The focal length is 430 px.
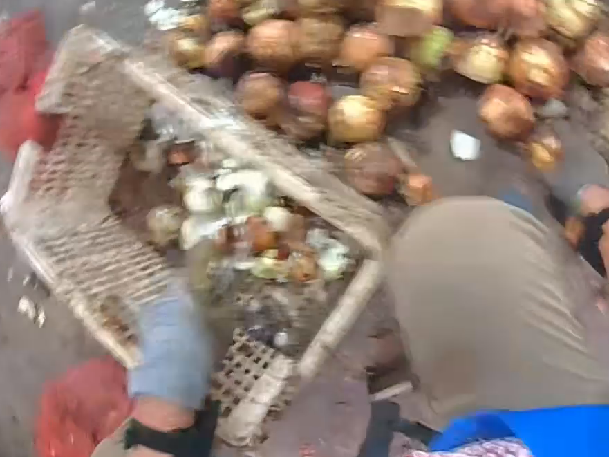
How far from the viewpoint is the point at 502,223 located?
24.2 cm

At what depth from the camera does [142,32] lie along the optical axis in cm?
79.1

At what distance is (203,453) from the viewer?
38.4 centimetres

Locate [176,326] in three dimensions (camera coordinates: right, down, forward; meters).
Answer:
(-0.111, 0.085, 0.345)

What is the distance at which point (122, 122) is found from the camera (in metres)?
0.705

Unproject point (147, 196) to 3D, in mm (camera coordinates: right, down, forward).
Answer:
(-303, -51, 774)

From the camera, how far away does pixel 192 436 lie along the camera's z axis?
0.379m

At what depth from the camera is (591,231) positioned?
423 millimetres

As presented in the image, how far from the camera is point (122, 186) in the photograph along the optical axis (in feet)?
2.599

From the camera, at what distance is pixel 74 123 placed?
0.607m

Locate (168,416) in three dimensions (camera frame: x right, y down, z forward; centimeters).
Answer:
(-12.1, 16.1, 32.5)

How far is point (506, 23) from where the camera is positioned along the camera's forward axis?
504 mm
